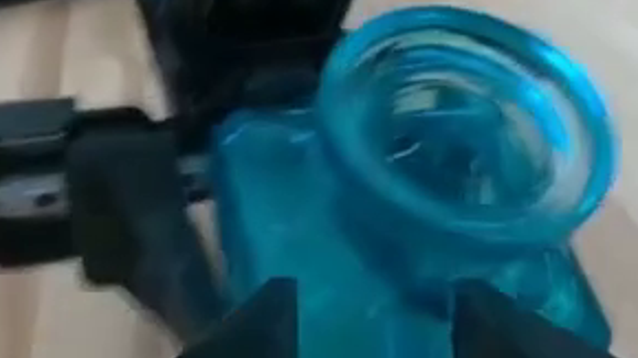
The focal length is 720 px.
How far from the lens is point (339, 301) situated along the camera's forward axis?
0.465 ft

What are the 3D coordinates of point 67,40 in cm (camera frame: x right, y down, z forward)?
(-16.6, -9.1, 46.5)

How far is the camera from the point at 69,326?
0.261m

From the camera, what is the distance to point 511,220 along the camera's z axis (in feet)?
0.404

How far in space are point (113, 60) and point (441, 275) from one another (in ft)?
1.146

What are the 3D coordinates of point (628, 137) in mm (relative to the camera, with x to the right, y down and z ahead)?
(141, -19, 328)

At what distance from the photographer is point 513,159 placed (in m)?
0.135

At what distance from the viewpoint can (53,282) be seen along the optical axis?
0.281m

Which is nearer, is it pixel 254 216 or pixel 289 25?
pixel 254 216

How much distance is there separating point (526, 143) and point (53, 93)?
13.27 inches

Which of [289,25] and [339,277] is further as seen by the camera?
[289,25]

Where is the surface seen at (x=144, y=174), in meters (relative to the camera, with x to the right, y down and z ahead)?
(-0.045, -0.001, 0.182)

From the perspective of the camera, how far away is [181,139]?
0.201 metres

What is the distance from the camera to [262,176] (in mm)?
159

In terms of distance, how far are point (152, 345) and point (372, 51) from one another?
15.6cm

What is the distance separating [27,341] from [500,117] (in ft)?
0.649

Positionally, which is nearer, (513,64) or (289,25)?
(513,64)

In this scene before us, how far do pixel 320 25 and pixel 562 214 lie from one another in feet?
0.359

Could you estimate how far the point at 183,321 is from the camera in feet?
0.544

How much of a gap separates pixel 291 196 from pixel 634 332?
14.7cm

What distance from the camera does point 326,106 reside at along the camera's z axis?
0.136 meters
